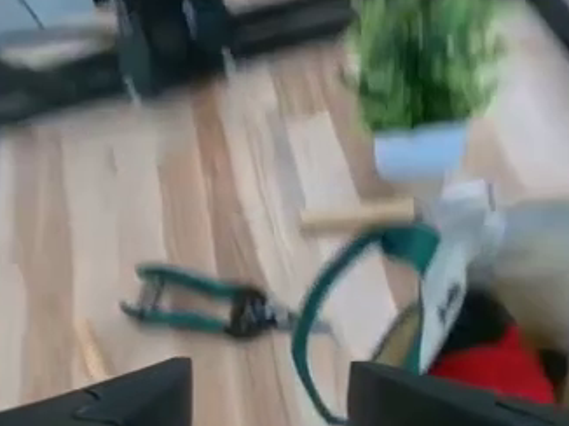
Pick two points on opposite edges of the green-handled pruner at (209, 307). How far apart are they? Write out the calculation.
Actual size ≈ 4.4 cm
Endpoints: (204, 331), (215, 280)
Apparent size = sqrt((215 - 204)^2 + (331 - 280)^2) = 52 px
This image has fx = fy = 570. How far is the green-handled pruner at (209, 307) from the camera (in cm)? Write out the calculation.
Distance from the camera = focal length * actual size / apparent size = 570 * 4.4 / 52 = 48.2 cm
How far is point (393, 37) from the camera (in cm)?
38.5
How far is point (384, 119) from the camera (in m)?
0.412
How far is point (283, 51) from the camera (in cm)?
61.4
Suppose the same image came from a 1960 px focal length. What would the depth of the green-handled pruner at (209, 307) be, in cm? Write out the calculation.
Distance from the camera = focal length * actual size / apparent size = 1960 * 4.4 / 52 = 165.8 cm
